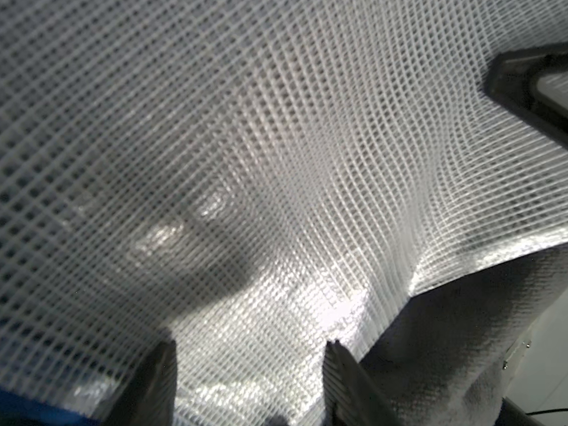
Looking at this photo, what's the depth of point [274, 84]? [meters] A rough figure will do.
0.08 m
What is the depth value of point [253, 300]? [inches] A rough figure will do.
4 in
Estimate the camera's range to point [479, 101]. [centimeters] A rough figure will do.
13 cm
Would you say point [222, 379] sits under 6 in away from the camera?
Yes
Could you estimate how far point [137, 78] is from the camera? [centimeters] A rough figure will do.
6 cm
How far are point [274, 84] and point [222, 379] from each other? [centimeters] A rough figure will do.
9 cm
